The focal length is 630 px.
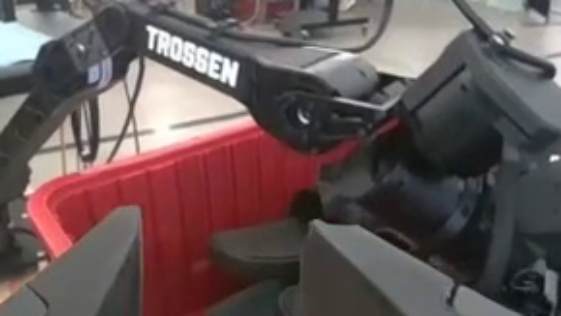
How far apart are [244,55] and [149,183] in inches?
8.92

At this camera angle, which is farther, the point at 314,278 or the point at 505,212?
the point at 505,212

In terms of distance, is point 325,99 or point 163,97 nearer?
point 325,99

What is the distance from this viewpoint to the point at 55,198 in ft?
1.833

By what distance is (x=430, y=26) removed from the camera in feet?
17.826

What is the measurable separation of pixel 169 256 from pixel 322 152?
0.994ft

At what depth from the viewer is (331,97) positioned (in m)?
0.411

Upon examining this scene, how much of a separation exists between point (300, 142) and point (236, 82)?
6.7cm

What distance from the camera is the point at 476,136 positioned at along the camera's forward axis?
1.232ft

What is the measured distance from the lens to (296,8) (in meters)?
5.523

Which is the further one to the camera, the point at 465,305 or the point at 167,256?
the point at 167,256

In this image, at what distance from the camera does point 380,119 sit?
0.407m

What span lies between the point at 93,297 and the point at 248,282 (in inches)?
26.80

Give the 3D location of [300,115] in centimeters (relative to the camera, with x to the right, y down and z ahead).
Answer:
(1.2, -2.9, 42.3)

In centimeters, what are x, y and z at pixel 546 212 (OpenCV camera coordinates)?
(15.1, 3.0, 40.2)

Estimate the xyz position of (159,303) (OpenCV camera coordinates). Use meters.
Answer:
(-0.133, 0.157, 0.678)

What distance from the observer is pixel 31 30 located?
4.414 ft

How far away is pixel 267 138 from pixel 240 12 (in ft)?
16.696

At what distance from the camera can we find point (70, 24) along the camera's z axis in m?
1.434

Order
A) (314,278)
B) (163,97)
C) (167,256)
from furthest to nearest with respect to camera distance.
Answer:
1. (163,97)
2. (167,256)
3. (314,278)

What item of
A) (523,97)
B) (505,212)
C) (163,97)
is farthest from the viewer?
(163,97)

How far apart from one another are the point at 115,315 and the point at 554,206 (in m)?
0.371

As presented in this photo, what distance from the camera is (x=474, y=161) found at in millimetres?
387
